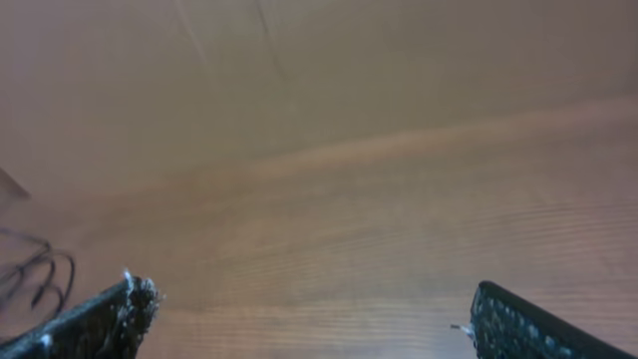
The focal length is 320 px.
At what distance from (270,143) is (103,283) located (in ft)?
1.350

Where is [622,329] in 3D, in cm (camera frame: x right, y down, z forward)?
(29.8, 14.8, 31.3)

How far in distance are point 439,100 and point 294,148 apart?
0.316m

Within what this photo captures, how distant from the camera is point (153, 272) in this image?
54.7cm

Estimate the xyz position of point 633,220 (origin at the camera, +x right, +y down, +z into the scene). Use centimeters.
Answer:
(38.7, 5.3, 39.2)

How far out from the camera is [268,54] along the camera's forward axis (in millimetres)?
604

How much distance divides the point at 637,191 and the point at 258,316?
0.524 metres

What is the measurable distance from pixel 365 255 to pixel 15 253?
77.9 cm

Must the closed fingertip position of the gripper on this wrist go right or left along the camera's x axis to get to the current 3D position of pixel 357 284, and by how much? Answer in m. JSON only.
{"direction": "right", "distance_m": 0.055}

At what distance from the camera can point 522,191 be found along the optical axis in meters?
0.469

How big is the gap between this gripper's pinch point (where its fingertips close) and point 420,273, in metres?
0.357

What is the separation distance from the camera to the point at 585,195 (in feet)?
1.432

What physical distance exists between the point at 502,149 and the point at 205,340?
0.548 metres

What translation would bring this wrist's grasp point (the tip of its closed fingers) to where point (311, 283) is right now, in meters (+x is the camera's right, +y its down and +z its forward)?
(-0.006, 0.112, 0.353)

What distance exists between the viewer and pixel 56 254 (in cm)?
66.4

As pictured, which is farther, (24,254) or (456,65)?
(24,254)

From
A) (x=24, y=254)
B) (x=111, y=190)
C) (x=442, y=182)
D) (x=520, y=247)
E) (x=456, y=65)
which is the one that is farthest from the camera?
(x=111, y=190)

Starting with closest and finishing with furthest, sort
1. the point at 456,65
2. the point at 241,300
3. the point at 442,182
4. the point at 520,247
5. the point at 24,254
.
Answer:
the point at 520,247, the point at 241,300, the point at 442,182, the point at 456,65, the point at 24,254

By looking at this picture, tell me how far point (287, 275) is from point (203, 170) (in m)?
0.410

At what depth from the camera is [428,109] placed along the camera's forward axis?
641 millimetres

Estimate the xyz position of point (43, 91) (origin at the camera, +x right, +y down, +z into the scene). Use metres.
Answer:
(-0.591, -0.187, 0.694)

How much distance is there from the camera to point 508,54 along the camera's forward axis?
22.16 inches

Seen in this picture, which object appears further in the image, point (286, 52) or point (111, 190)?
point (111, 190)

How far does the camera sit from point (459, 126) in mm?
632

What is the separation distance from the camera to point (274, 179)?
0.662m

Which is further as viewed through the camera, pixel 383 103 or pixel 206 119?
pixel 206 119

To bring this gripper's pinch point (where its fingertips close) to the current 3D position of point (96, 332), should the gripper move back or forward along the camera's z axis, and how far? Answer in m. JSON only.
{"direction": "back", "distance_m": 0.025}
